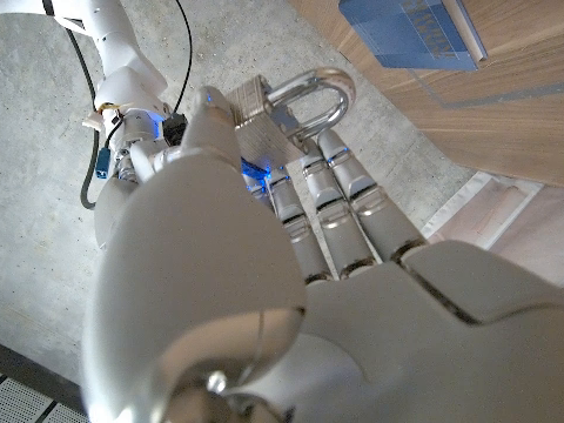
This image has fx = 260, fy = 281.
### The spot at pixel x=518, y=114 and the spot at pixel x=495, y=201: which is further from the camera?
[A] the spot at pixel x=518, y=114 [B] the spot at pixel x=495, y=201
[B]

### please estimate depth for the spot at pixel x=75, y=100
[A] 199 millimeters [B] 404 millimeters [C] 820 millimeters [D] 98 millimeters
[C]

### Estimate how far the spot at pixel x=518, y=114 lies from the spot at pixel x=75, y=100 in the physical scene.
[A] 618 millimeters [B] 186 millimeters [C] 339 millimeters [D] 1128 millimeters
[D]

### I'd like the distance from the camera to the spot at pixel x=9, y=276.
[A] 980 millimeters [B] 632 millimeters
[A]

